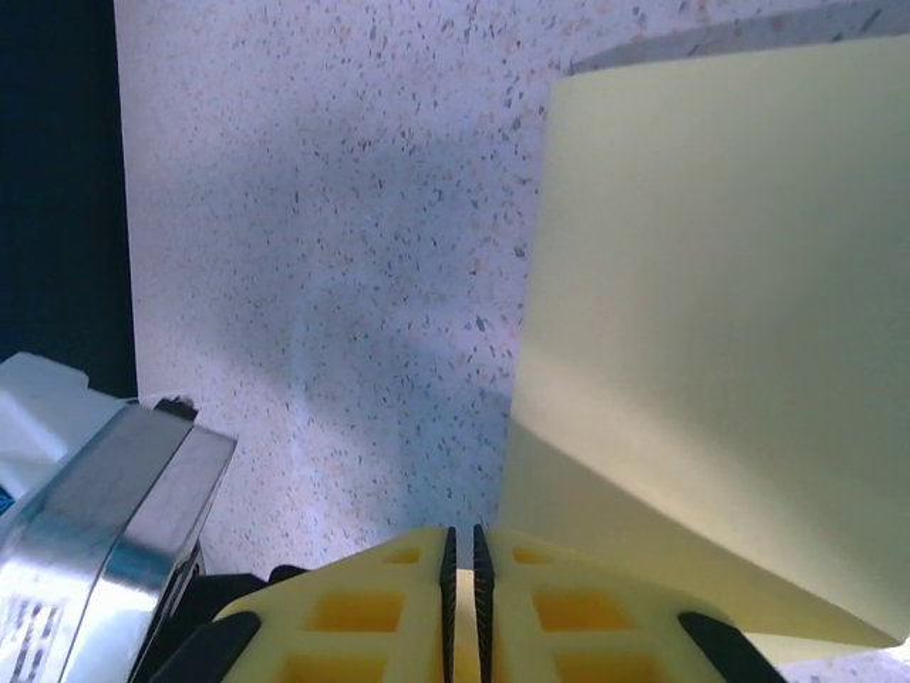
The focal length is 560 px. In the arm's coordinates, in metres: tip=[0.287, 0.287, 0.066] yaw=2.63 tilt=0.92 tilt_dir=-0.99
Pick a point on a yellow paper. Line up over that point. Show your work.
Yellow paper: pixel (708, 437)
Spot straight below the gripper: (653, 479)
Error right in the image ≈ 0.013 m
Error up in the image ≈ 0.013 m
Image right, in the arm's axes = (cos(yaw), sin(yaw)) = (cos(2.63), sin(2.63)) = (-0.872, 0.490)
Image up, in the arm's axes = (-sin(yaw), cos(yaw)) = (-0.490, -0.872)
Move = error right · image right + error up · image up = 0.013 · (-0.872, 0.490) + 0.013 · (-0.490, -0.872) = (-0.018, -0.005) m
New position = tip + move = (0.287, 0.287) + (-0.018, -0.005) = (0.269, 0.282) m
Distance to move = √((-0.018)² + (-0.005)²) = 0.019 m
Already lined up (within 0.02 m)? 0.019 < 0.02, so yes
